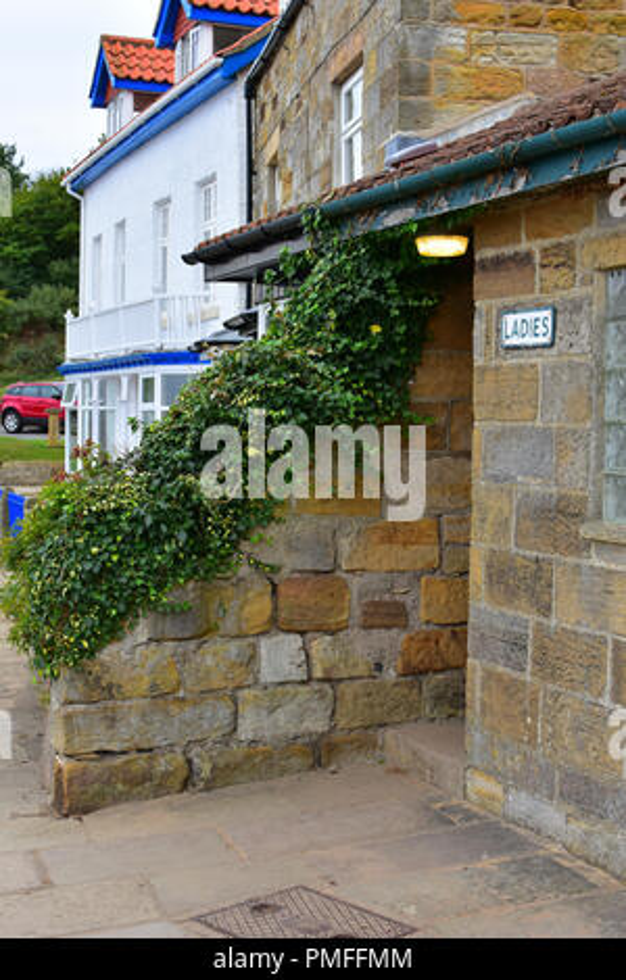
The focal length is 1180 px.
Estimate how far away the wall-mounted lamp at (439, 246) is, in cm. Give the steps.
Edges: (415, 246), (468, 246)
Real size ≈ 25.6 cm
Size in pixels = 468 - 415 = 53 px
Distance from the camera = focal length × real size / size in pixels = 1180 × 25.6 / 53 = 570.0 cm
